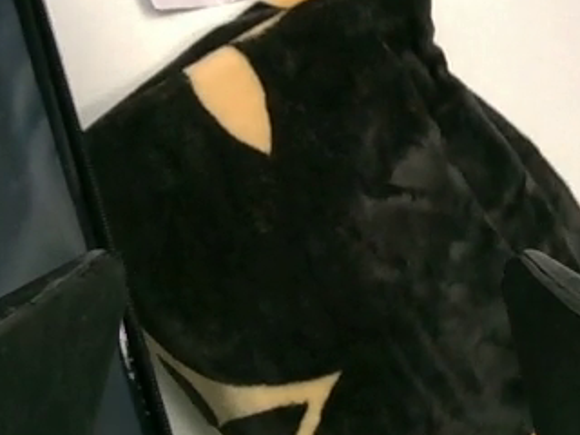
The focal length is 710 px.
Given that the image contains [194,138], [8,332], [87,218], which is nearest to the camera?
[8,332]

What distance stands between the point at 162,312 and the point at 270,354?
5.8cm

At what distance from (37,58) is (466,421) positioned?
11.67 inches

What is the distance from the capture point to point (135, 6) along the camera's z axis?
43.7cm

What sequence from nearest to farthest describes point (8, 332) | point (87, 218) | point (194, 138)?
point (8, 332) → point (87, 218) → point (194, 138)

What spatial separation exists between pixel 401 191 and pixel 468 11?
7.28 inches

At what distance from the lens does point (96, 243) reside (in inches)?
11.67

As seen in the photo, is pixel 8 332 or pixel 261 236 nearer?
pixel 8 332

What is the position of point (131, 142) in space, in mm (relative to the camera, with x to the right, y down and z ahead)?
(-82, -39, 373)

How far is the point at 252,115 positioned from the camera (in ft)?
1.324

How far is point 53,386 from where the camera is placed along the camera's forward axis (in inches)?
4.68

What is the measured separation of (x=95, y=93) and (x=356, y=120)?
6.01 inches

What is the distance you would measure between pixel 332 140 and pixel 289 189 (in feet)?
0.139

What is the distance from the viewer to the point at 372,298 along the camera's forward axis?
39.3cm

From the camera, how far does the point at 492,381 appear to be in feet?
1.369

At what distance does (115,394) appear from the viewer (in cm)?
30.3

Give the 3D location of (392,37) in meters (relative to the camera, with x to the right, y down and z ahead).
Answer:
(0.065, -0.114, 0.441)

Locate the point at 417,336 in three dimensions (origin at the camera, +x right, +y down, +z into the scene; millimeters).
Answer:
(73, 67, 401)

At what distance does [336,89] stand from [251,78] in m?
0.052

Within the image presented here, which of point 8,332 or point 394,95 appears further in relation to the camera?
point 394,95

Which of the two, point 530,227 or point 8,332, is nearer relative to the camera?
point 8,332

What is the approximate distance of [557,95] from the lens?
0.527 m

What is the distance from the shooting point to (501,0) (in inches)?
20.95
